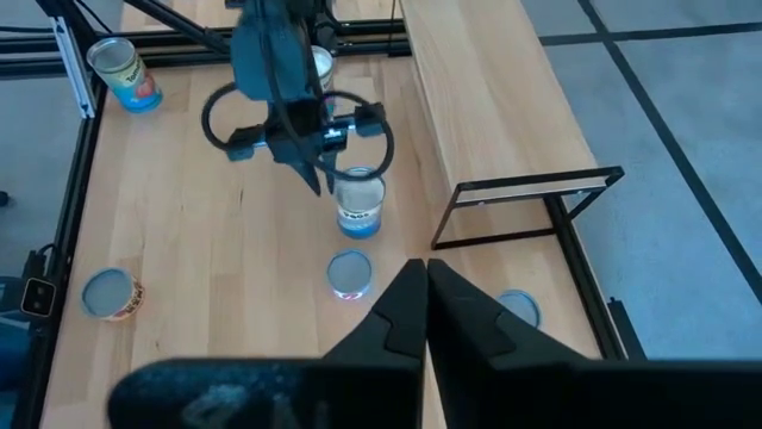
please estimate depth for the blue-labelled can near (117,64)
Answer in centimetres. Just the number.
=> 58.1
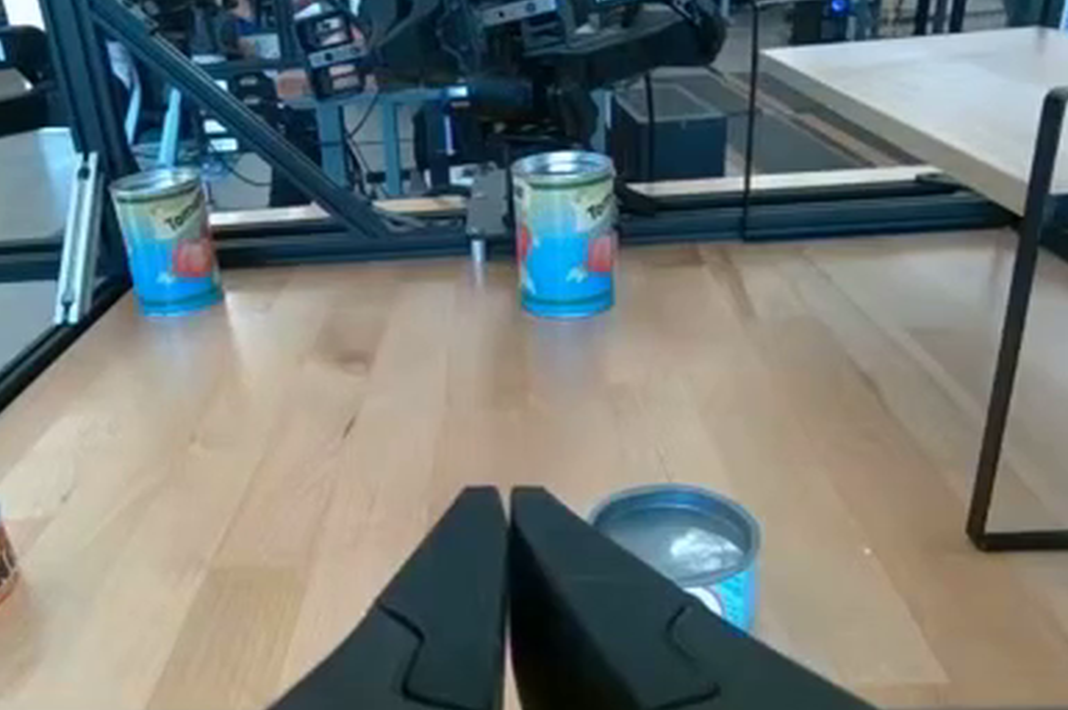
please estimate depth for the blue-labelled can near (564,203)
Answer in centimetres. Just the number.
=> 58.3
